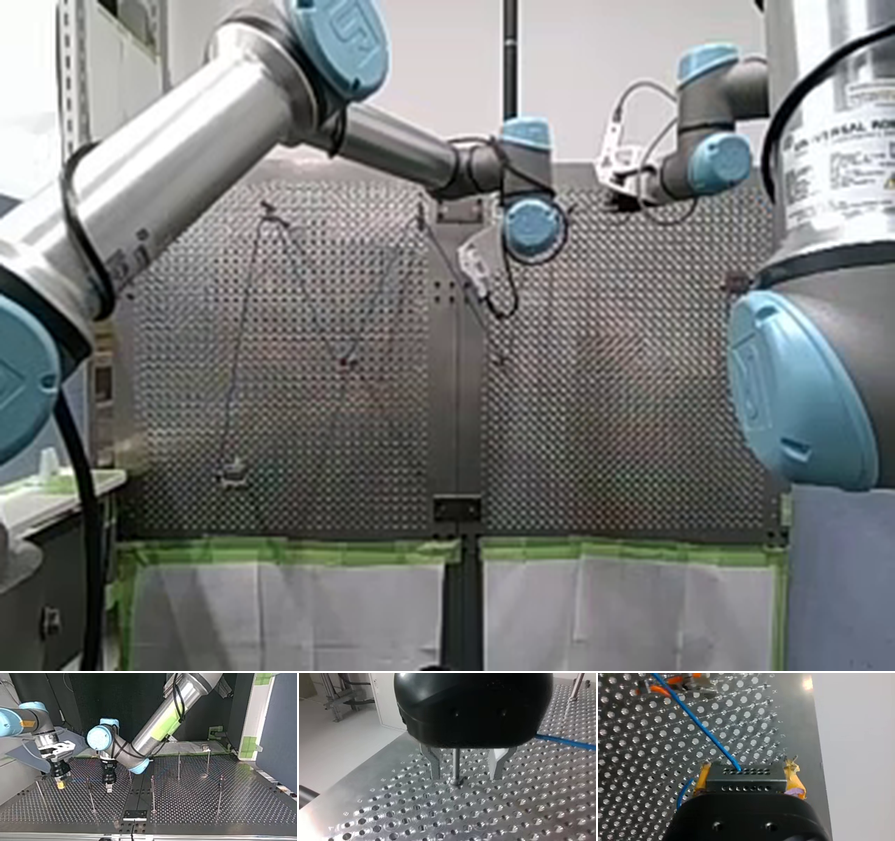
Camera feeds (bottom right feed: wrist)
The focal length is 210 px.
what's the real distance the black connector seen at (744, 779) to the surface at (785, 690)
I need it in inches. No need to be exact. 8
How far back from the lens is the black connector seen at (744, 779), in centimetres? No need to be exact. 11
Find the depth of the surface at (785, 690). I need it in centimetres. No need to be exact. 28
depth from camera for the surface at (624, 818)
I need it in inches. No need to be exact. 13
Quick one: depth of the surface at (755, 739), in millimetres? 303
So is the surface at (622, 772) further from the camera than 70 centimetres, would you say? no
